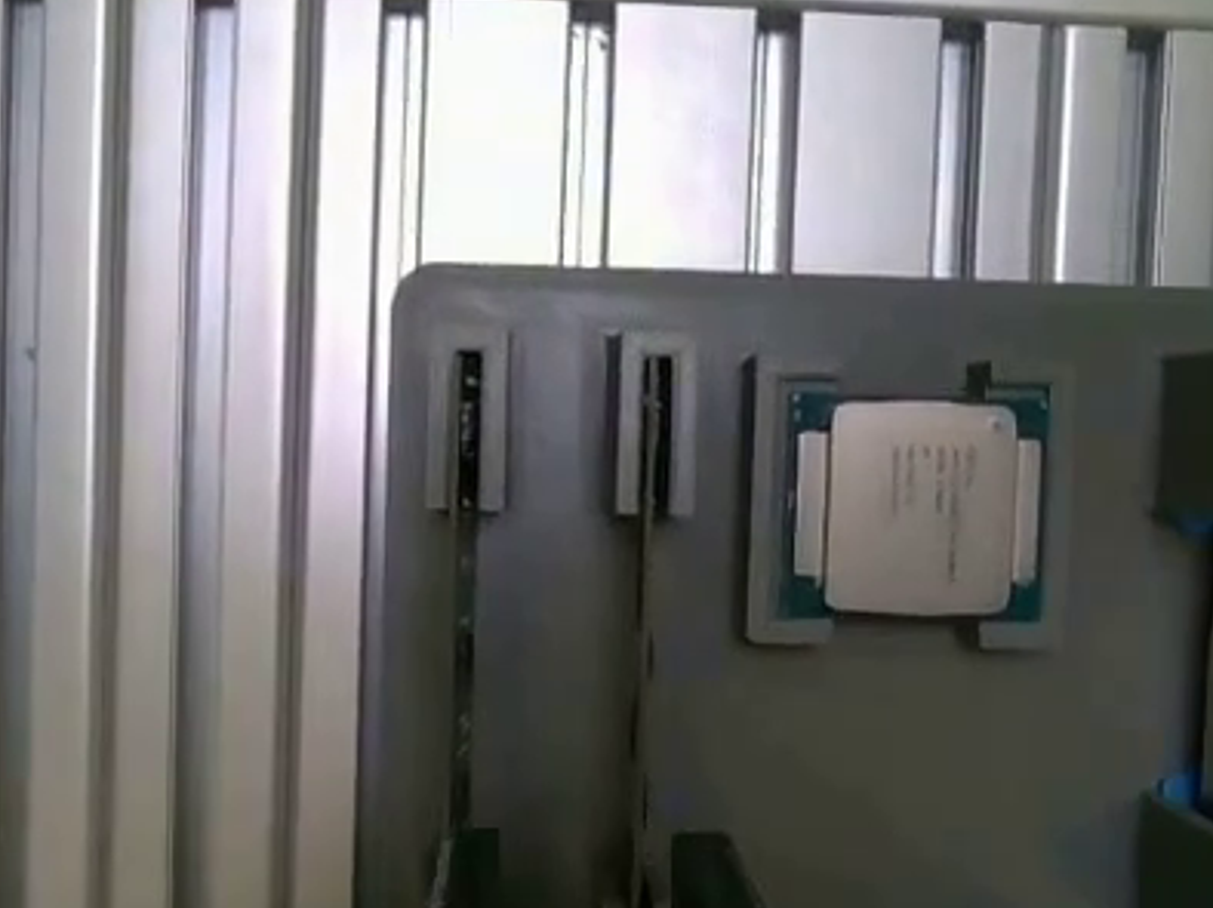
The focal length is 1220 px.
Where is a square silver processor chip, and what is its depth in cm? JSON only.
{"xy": [925, 469], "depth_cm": 23.9}
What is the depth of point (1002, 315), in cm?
25.3
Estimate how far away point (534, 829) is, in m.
0.254
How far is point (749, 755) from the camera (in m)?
0.254
